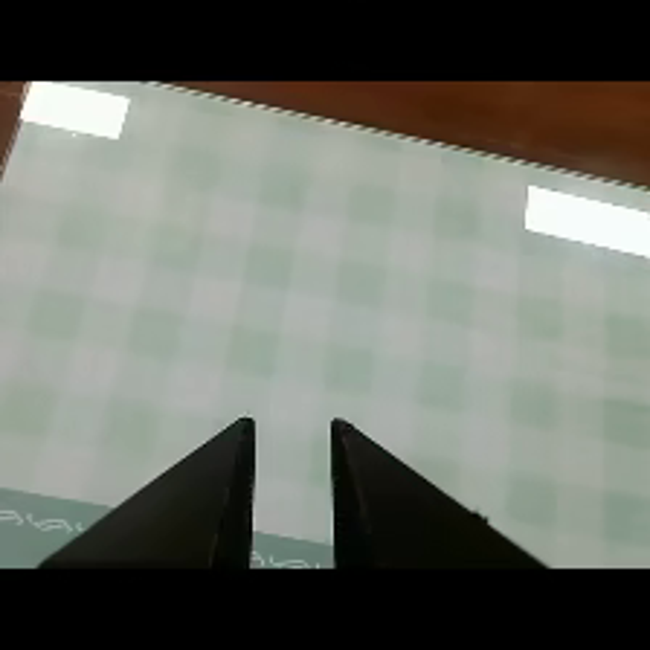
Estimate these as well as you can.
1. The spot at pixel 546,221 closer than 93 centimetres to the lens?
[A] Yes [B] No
A
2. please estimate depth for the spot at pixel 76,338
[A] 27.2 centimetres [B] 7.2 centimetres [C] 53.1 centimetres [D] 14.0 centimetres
C
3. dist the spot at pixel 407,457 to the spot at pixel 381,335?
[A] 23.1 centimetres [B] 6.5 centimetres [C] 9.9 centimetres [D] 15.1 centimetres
C
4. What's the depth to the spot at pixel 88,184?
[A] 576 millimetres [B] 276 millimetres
A
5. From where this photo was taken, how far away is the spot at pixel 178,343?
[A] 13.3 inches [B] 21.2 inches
B
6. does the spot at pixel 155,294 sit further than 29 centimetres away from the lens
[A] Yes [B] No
A
